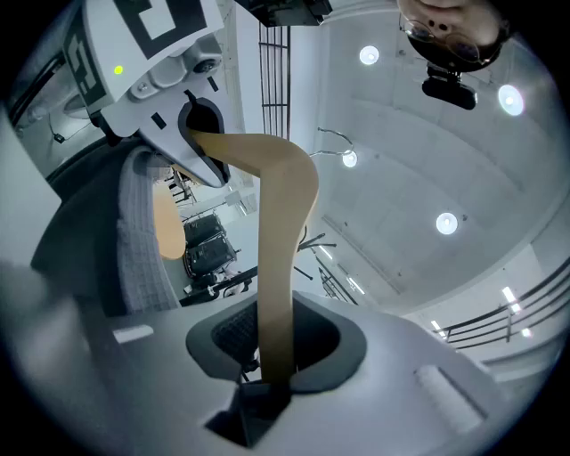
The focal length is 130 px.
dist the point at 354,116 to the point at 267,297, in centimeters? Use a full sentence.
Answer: The vector from the point at 354,116 to the point at 267,297 has a length of 522 cm.
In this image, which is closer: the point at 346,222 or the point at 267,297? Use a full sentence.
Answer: Of the point at 267,297 and the point at 346,222, the one nearer the lens is the point at 267,297.
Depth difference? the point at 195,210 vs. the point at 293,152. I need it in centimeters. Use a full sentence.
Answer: Relative to the camera, the point at 195,210 is deeper than the point at 293,152 by 307 cm.
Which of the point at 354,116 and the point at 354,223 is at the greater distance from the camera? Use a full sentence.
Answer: Measured from the camera, the farther of the point at 354,116 and the point at 354,223 is the point at 354,223.
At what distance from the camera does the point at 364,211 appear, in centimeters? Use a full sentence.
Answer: In this image, the depth of the point at 364,211 is roughly 468 cm.
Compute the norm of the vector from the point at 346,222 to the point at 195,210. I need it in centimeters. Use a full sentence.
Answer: From the point at 346,222 to the point at 195,210 it is 570 cm.
